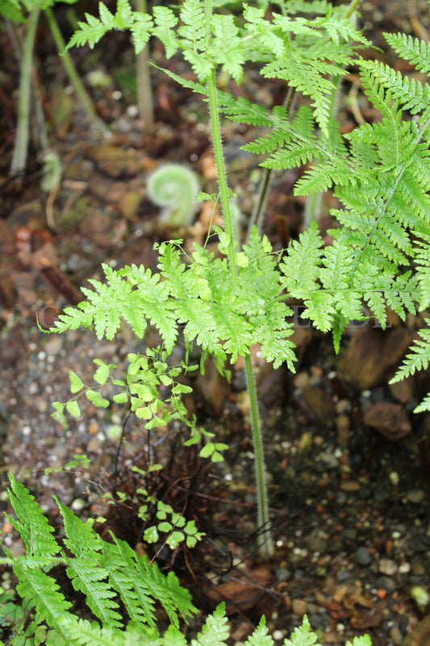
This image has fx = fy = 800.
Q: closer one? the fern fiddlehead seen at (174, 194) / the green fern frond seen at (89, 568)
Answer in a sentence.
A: I'd say the green fern frond.
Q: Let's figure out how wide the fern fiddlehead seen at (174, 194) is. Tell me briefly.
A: Probably around 0.037 meters.
